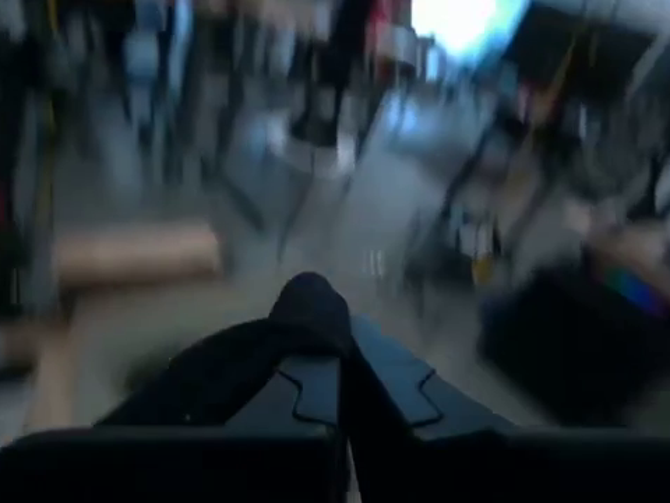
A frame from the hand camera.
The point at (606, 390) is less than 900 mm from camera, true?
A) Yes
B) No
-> B
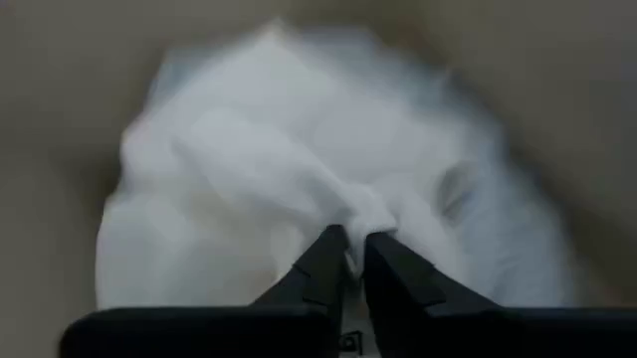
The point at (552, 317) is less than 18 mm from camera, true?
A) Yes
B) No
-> B
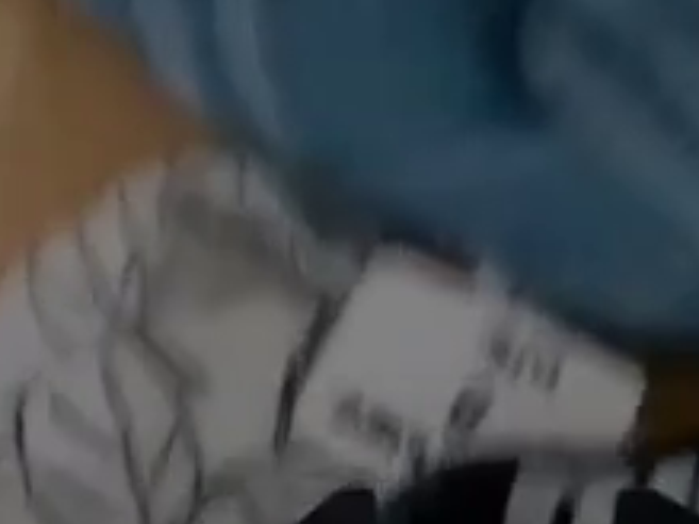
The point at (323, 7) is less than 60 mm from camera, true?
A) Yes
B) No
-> B
